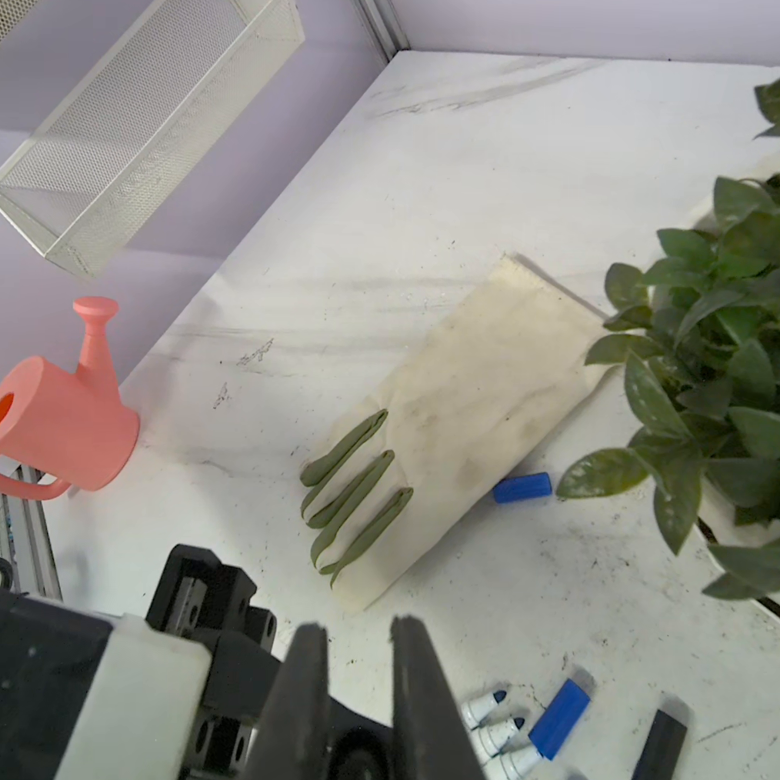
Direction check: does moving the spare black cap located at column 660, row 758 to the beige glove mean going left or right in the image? left
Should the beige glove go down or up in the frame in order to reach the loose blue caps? down
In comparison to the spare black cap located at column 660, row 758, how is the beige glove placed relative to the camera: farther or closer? farther
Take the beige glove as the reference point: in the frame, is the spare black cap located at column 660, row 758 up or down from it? down
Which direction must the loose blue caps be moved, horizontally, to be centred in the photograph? left
